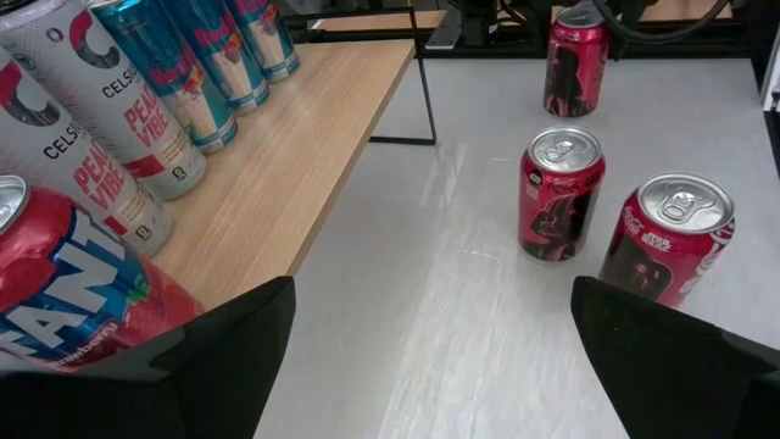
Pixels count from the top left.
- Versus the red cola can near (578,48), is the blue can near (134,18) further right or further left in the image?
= left
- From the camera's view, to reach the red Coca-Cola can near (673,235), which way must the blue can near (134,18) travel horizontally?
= right
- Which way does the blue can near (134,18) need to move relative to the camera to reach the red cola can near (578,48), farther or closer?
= farther
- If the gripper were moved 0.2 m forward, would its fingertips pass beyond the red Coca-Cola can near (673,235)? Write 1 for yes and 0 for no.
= 1
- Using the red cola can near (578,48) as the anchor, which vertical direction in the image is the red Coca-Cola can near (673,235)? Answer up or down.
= down
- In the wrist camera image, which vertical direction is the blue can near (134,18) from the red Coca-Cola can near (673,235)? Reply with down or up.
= up
